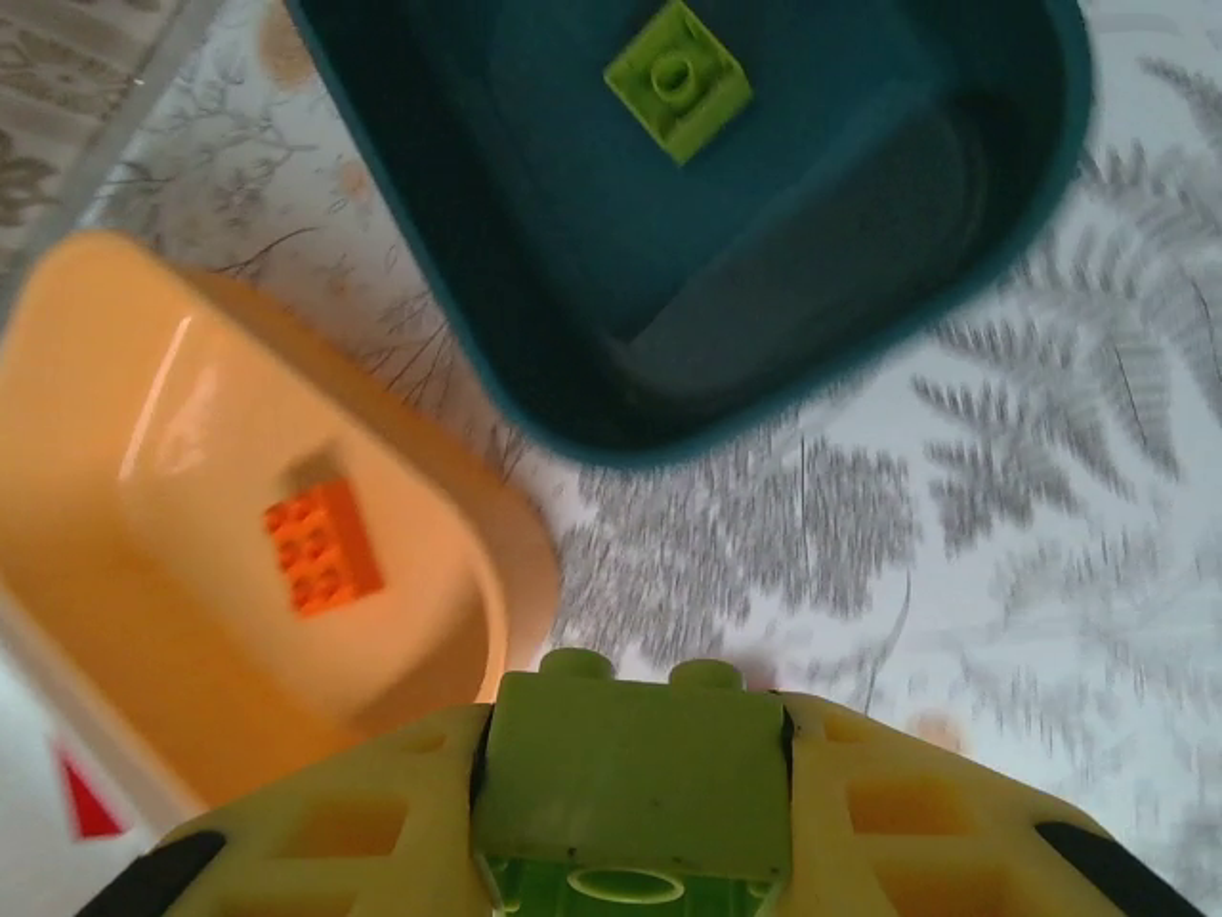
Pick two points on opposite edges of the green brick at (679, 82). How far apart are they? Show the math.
True size ≈ 3.7 cm
Edges: (636, 38), (722, 125)
Size in the image = √((722 - 636)² + (125 - 38)²) = 122 px
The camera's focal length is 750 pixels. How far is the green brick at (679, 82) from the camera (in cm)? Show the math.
Depth = focal length · true size / size in the image = 750 · 3.7 / 122 = 22.7 cm
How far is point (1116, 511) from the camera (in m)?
0.214
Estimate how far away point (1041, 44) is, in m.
0.159
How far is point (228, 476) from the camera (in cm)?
33.3
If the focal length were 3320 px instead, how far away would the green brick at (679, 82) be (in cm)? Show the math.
Depth = focal length · true size / size in the image = 3320 · 3.7 / 122 = 100.7 cm
